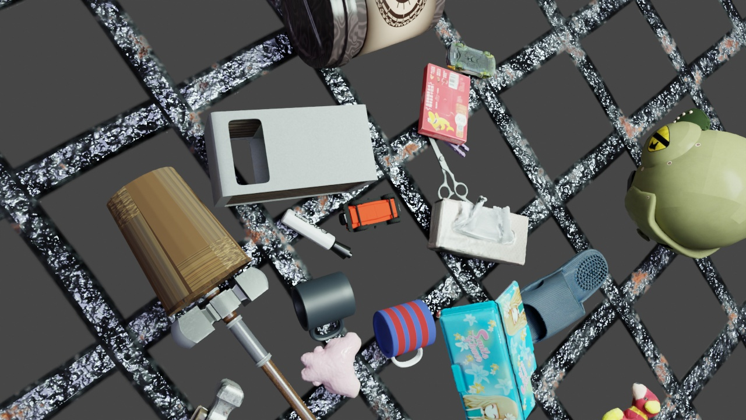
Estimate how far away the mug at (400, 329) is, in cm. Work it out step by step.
Edge pixels: (394, 305), (412, 365)
True size parallel to the image plane: about 10.1 cm
Size in pixels = sqrt((412 - 394)^2 + (365 - 305)^2) = 63 px
Focal length: about 530 px
Distance from the camera = focal length * true size / size in pixels = 530 * 10.1 / 63 = 85.0 cm
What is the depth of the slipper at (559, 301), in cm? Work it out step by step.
Edge pixels: (526, 317), (608, 265)
True size parallel to the image plane: about 17.7 cm
Size in pixels = sqrt((608 - 526)^2 + (317 - 265)^2) = 97 px
Distance from the camera = focal length * true size / size in pixels = 530 * 17.7 / 97 = 96.7 cm
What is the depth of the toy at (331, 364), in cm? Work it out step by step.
Edge pixels: (350, 332), (350, 398)
True size parallel to the image plane: about 10.1 cm
Size in pixels = 398 - 332 = 66 px
Distance from the camera = focal length * true size / size in pixels = 530 * 10.1 / 66 = 81.1 cm
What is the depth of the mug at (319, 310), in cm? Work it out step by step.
Edge pixels: (314, 279), (333, 337)
True size parallel to the image plane: about 9.4 cm
Size in pixels = sqrt((333 - 314)^2 + (337 - 279)^2) = 61 px
Distance from the camera = focal length * true size / size in pixels = 530 * 9.4 / 61 = 81.7 cm
